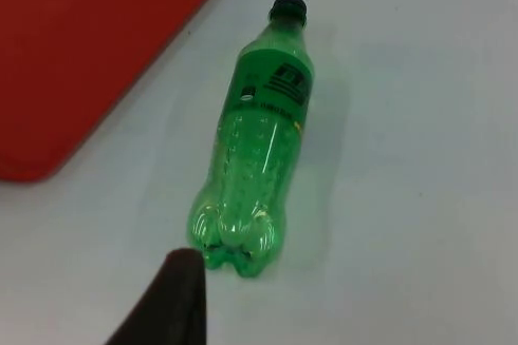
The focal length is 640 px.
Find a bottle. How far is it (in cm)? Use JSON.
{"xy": [237, 216], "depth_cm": 40.1}
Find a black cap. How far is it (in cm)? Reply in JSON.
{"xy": [289, 5], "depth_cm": 53.1}
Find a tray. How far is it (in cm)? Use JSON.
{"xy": [35, 24], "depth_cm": 58.7}
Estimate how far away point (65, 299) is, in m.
0.42
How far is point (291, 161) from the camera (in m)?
0.44
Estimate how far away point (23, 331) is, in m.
0.41
